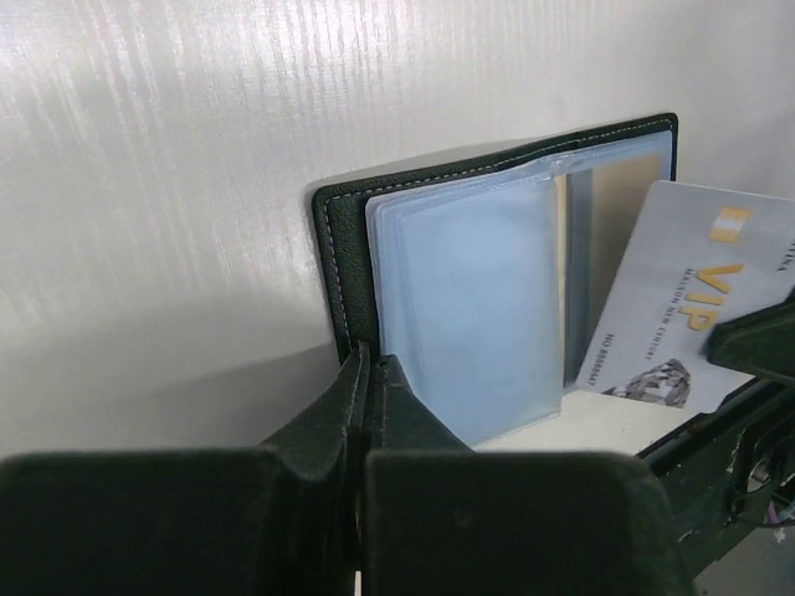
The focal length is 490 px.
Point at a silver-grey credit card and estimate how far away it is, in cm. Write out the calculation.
Location: (708, 260)
Endpoints: (658, 402), (738, 192)
Span in pixels = sqrt((738 - 658)^2 + (402 - 192)^2) = 225 px
Real span ≈ 8.1 cm
Distance = focal length * real span / span in pixels = 490 * 8.1 / 225 = 17.6 cm
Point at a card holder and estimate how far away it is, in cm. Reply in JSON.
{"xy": [462, 266], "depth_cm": 15.2}
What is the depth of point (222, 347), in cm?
13.0
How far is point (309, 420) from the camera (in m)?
0.092
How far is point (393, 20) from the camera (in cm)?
12.8
